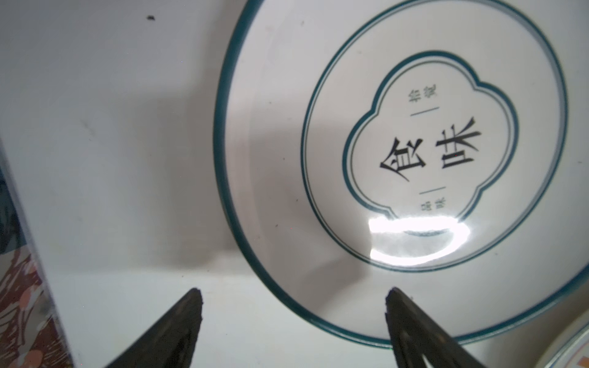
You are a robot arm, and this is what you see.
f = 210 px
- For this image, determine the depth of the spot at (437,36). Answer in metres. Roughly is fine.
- 0.09 metres
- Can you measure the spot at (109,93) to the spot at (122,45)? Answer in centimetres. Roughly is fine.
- 2 centimetres
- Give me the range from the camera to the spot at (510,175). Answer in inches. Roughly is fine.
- 4 inches
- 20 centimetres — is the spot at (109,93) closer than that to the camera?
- yes
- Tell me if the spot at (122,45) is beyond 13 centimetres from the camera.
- no
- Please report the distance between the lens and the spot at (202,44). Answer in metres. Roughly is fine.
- 0.09 metres
